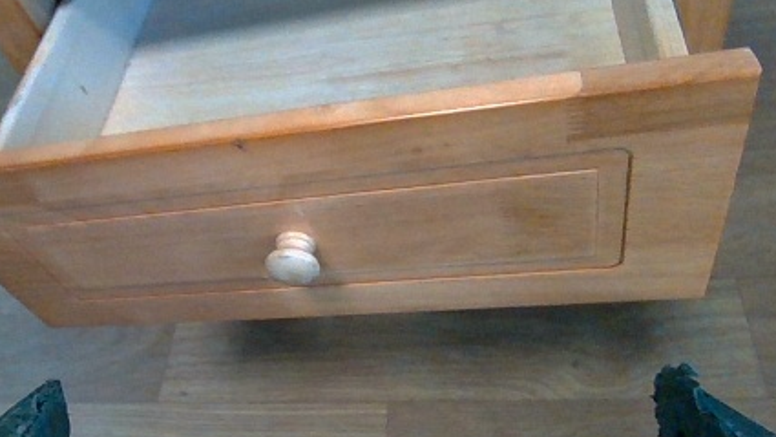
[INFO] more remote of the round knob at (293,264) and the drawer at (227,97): The drawer
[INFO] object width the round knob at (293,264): 2 centimeters
